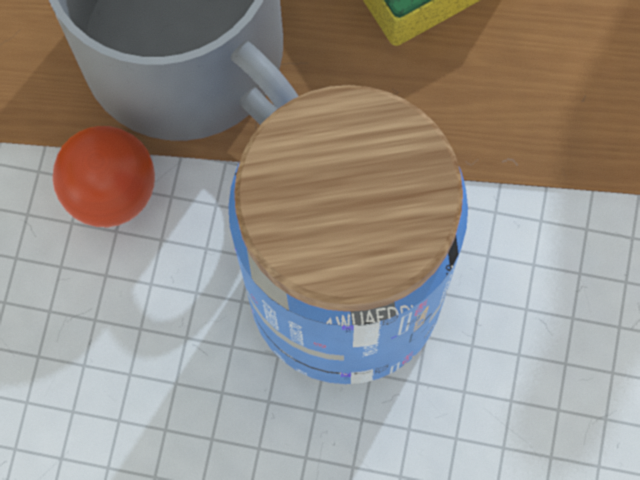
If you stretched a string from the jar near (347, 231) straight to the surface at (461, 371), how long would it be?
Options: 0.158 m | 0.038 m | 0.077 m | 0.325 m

0.158 m

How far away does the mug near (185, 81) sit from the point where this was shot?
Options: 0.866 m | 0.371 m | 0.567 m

0.567 m

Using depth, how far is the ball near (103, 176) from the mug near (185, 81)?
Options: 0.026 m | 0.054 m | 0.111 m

0.054 m

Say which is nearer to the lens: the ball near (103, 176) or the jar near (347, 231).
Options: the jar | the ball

the jar

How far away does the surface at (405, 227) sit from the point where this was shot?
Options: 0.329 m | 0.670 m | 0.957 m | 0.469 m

0.469 m

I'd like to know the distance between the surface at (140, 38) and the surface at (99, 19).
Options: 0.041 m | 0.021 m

0.021 m

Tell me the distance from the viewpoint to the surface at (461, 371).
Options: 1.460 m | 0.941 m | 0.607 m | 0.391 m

0.607 m

